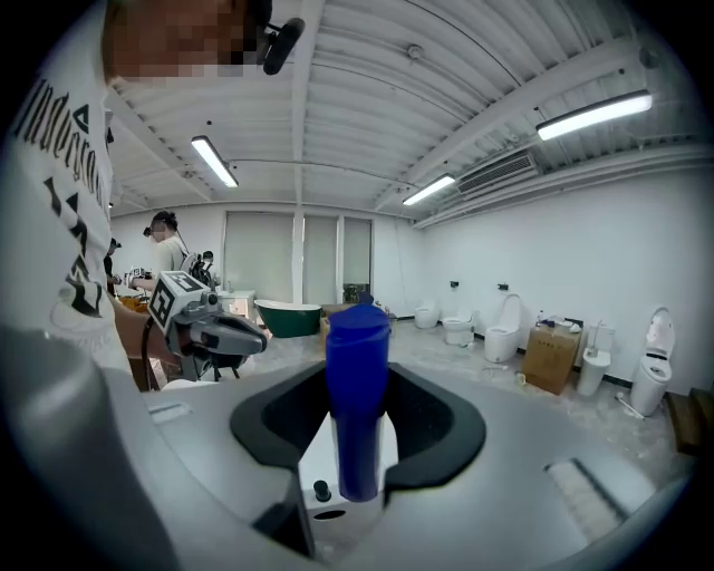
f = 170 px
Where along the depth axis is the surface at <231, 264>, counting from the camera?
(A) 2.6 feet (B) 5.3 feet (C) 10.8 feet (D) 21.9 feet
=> C
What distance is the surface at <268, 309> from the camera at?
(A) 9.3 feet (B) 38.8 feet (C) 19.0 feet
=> A
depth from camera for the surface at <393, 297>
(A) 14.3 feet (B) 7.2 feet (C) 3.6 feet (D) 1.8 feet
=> A
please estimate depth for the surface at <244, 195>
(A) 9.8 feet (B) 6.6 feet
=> A
